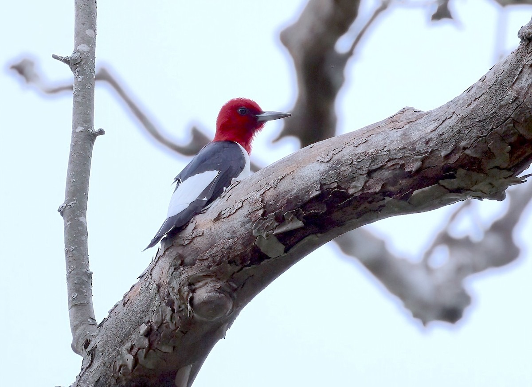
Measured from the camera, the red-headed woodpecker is 0.847 m away.
